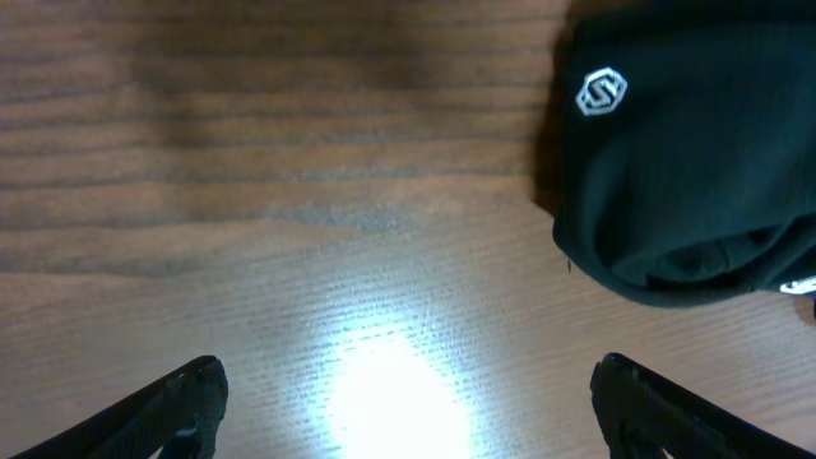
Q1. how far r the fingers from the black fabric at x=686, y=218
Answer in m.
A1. 0.120

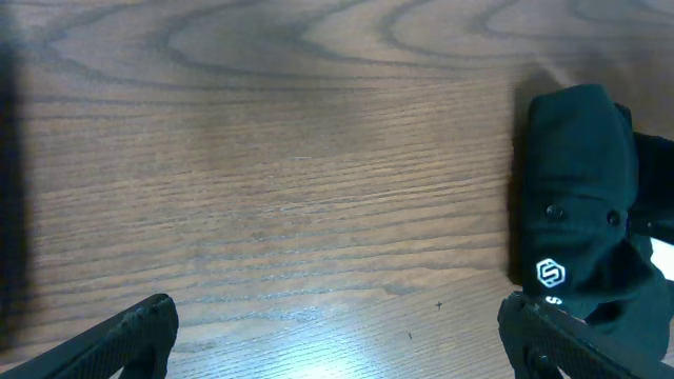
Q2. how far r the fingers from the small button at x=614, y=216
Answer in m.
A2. 0.299

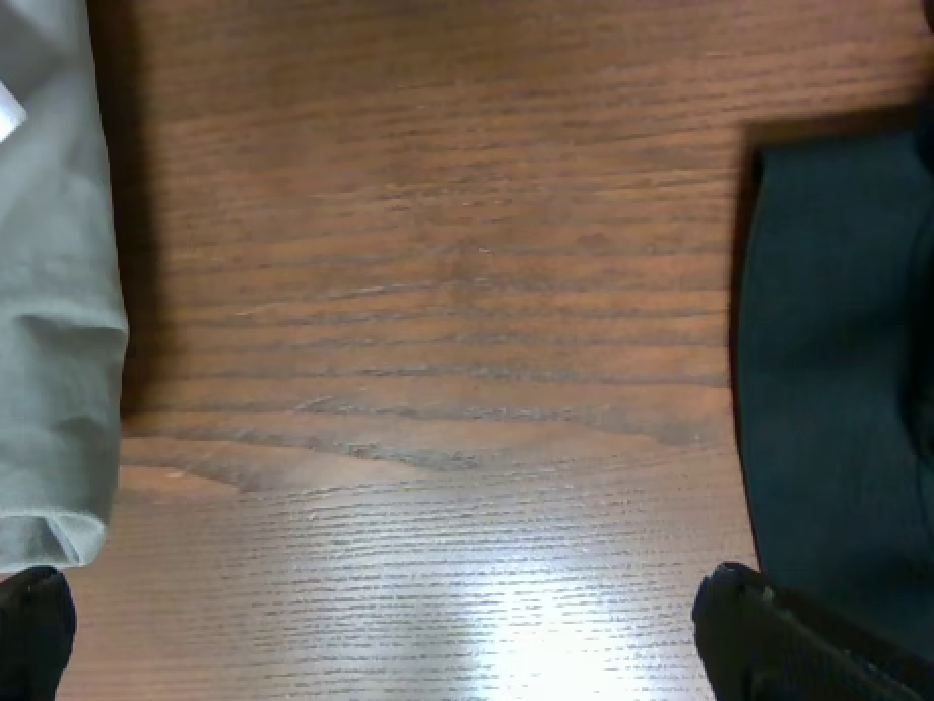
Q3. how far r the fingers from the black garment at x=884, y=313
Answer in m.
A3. 0.228

